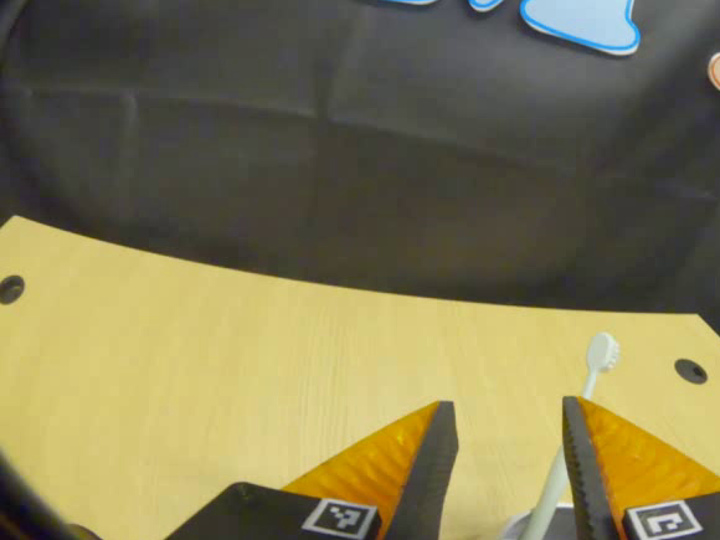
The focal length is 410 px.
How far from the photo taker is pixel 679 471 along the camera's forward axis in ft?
0.221

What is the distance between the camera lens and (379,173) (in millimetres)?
533

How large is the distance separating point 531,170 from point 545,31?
8.86 inches

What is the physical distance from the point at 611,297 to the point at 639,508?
2.017ft

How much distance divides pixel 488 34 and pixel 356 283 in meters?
0.448

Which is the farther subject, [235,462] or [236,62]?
[236,62]

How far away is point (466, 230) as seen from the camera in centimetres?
55.7

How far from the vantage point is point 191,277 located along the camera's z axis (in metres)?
0.464

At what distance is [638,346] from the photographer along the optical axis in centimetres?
42.5

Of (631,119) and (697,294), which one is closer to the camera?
(631,119)

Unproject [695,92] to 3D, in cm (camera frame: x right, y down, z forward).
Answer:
(45.6, -29.7, 36.1)

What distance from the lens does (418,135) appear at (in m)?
0.502

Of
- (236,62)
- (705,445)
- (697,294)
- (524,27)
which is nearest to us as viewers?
(705,445)

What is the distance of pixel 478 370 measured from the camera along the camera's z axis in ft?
1.279

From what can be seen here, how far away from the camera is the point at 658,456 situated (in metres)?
0.078

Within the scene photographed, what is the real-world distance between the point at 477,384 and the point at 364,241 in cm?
29.5

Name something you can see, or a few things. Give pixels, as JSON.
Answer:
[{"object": "white toothbrush", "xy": [546, 503]}]

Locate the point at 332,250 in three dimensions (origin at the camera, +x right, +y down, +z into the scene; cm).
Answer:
(-4.2, -3.2, 59.2)
